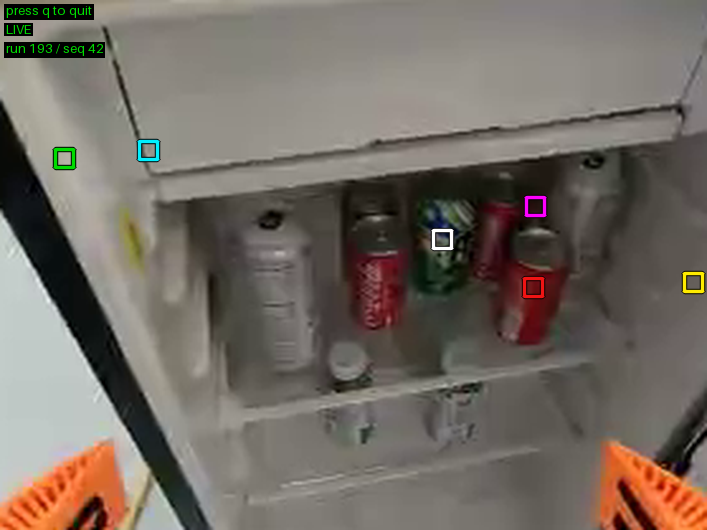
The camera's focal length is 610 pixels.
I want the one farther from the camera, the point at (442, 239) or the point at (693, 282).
The point at (442, 239)
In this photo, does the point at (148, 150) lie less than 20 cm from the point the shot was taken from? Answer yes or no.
No
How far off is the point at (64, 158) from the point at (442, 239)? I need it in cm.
~37 cm
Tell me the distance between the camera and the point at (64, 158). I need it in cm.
~25 cm
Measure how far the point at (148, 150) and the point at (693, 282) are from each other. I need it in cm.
~41 cm
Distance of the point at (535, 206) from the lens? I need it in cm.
~59 cm
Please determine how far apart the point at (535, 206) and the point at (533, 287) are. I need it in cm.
~10 cm
